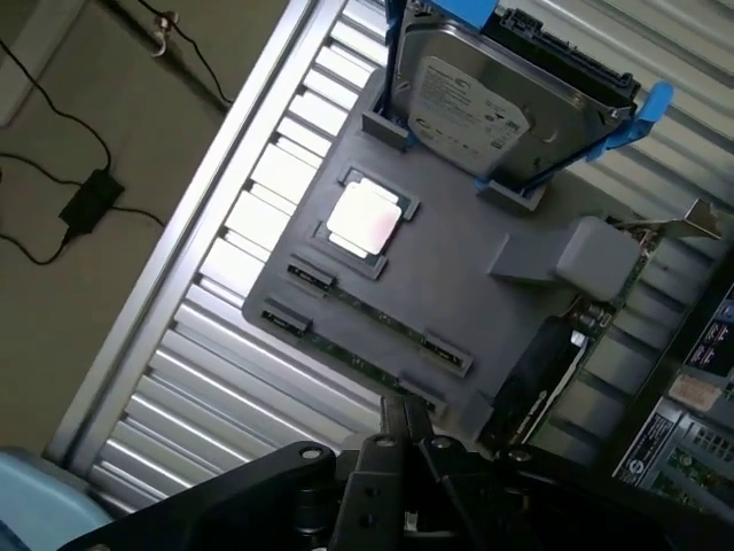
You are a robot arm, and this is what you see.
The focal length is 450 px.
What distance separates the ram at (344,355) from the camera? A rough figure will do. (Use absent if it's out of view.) 330 mm.
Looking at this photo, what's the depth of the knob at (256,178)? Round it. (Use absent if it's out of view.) absent
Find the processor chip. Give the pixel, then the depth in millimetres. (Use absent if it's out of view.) (365,218), 311 mm
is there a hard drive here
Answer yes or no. Yes.
